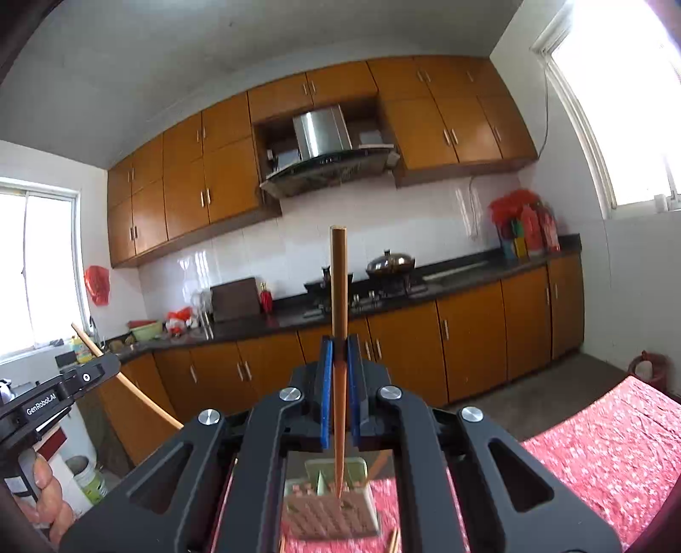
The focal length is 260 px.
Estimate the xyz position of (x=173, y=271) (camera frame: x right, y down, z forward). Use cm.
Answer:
(-150.7, -4.4, 204.5)

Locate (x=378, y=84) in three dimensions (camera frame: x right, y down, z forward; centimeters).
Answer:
(26.8, -133.6, 146.3)

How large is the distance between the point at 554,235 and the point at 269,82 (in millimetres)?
2278

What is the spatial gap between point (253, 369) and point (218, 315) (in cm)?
72.8

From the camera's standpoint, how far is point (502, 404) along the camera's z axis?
1203mm

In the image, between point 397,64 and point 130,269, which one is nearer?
point 397,64

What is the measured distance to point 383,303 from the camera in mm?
1371

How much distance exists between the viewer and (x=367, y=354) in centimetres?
136.1

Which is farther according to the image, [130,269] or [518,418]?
[130,269]

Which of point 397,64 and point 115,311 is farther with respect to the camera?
point 115,311

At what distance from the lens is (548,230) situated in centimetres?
133.1

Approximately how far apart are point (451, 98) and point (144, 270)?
3056 mm

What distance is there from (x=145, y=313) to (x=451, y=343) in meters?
2.659

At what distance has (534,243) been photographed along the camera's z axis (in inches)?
56.84

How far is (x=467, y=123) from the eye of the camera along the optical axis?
1438 mm

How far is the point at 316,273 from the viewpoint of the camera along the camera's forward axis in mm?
1935

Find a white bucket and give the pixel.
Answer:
(91, 480)

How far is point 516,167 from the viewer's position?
5.369ft
